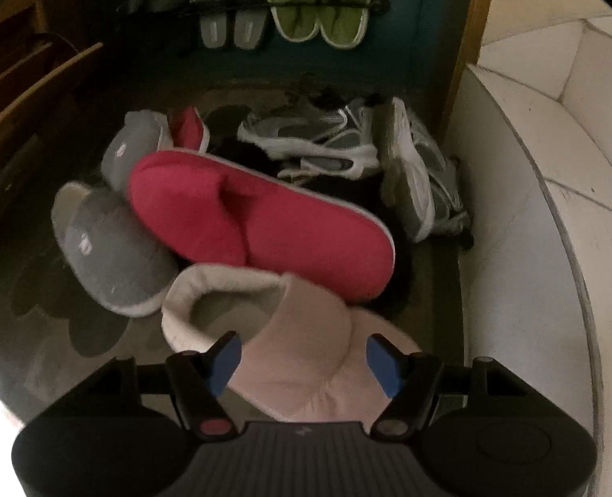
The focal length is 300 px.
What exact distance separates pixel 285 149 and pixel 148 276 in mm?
231

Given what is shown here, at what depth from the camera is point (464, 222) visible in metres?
0.321

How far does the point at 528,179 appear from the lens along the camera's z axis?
0.671ft

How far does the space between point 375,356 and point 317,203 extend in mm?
139

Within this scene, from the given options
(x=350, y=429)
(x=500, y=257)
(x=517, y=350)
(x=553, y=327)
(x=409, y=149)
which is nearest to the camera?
(x=350, y=429)

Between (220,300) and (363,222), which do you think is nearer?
(363,222)

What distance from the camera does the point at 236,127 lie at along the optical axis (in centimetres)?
52.4

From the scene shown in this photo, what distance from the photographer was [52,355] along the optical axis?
256 millimetres

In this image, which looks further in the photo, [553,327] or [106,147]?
[106,147]

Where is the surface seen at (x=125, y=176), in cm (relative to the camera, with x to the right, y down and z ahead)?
(-22.3, -9.3, 31.7)

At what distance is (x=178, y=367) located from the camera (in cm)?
7.9

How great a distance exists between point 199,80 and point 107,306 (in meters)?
0.659

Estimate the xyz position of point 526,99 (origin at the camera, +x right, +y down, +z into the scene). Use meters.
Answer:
(0.303, -0.213, 0.294)

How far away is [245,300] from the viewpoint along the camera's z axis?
0.908ft

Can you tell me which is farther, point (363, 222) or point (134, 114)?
point (134, 114)

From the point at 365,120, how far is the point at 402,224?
13.9 centimetres

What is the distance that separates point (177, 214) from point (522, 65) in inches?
21.07

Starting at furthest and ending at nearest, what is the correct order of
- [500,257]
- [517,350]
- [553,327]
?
[500,257]
[517,350]
[553,327]

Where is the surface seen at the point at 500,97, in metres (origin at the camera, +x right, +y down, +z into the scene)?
(0.236, -0.188, 0.276)

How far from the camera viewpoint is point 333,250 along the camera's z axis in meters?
0.228

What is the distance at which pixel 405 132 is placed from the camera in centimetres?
35.3

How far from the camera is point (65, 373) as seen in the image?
246 millimetres

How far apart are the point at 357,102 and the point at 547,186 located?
22.6cm
